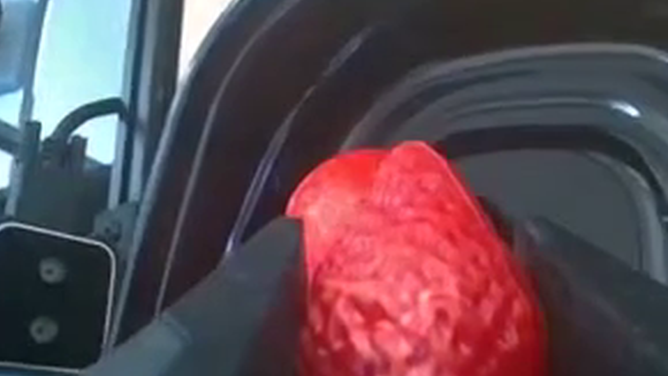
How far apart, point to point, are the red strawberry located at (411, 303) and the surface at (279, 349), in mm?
17 mm.
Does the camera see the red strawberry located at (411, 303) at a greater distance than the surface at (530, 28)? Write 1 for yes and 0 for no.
0
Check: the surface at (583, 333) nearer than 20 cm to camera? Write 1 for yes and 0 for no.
1
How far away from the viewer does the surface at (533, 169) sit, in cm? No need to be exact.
18 cm.
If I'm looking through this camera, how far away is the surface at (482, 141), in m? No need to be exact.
0.19 m.
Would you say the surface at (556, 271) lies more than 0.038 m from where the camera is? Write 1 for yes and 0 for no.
1
